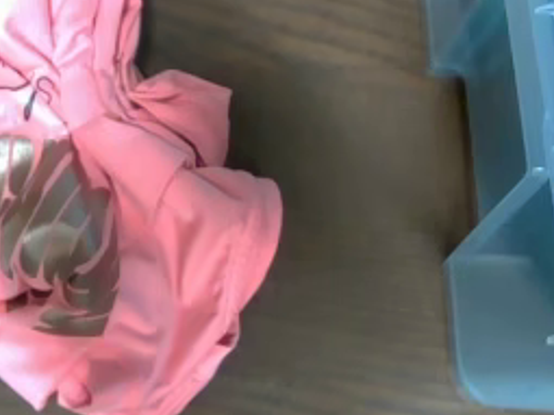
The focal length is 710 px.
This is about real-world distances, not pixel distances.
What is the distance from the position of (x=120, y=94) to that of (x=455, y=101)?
18.4 centimetres

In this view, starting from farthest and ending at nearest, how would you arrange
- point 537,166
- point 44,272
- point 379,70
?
point 379,70
point 44,272
point 537,166

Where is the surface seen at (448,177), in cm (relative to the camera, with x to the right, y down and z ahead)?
(8.8, -1.6, 37.0)

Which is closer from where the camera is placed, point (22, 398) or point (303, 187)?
point (22, 398)

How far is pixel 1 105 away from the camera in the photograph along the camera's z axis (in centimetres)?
28.1

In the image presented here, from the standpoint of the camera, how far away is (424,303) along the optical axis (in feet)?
1.134

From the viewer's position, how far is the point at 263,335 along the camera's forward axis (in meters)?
0.325

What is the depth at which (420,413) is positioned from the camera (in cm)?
32.9

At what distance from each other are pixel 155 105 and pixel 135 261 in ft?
0.235

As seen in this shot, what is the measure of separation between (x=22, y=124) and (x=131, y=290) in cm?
8.2

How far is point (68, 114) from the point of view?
28.8 centimetres

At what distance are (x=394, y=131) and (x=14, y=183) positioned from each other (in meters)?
0.193

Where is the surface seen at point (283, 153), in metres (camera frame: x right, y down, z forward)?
(0.003, -0.028, 0.356)

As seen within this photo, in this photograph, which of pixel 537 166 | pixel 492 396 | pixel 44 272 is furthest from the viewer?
pixel 492 396

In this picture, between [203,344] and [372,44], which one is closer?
[203,344]

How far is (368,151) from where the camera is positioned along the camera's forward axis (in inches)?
14.38

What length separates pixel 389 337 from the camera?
0.337m

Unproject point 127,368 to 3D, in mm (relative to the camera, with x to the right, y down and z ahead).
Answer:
(-60, 63, 278)

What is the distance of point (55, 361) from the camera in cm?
27.6

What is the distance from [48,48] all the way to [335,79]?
0.155 meters

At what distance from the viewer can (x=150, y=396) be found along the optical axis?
0.912 ft

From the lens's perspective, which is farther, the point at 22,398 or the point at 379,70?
the point at 379,70

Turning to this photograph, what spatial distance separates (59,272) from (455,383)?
0.620 feet
